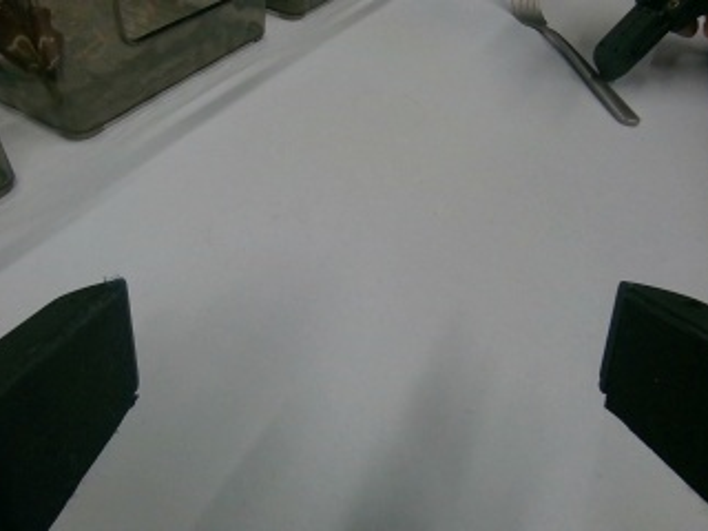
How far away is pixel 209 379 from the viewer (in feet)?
0.479

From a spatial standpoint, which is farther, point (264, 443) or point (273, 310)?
point (273, 310)

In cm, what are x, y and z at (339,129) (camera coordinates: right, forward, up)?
(-0.8, 24.6, 7.0)

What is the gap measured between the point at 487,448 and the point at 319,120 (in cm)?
17.4

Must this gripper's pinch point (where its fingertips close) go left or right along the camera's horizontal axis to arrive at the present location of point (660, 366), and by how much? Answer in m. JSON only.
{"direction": "right", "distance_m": 0.044}

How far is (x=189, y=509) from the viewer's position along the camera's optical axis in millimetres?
122

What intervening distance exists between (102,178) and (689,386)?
0.205 m

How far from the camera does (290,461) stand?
135mm

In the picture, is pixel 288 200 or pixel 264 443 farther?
pixel 288 200

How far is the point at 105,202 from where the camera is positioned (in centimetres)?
18.6

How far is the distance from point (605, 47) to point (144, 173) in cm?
28.9

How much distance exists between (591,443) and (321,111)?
0.192 m

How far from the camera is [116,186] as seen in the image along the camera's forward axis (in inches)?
7.61

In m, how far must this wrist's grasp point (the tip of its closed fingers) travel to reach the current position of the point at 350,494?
0.058

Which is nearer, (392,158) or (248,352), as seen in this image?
(248,352)

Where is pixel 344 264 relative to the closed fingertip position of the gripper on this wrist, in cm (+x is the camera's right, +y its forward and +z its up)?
(-0.7, 7.2, 0.8)

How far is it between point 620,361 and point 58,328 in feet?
0.290

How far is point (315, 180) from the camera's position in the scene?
0.216m

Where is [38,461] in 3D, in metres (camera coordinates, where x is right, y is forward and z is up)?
(-0.041, 0.059, -0.025)

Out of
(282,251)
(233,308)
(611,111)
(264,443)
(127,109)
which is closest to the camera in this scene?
(264,443)

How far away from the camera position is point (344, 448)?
0.140m

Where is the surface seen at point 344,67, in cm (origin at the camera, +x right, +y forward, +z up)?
(-0.6, 28.9, 11.9)

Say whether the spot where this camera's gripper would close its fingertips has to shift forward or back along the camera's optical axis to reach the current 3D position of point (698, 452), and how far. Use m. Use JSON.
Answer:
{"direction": "back", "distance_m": 0.043}

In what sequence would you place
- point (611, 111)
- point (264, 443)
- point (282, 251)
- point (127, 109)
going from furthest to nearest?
point (611, 111)
point (127, 109)
point (282, 251)
point (264, 443)

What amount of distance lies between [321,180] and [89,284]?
0.345 feet

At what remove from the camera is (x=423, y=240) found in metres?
0.202

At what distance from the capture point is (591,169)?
257 millimetres
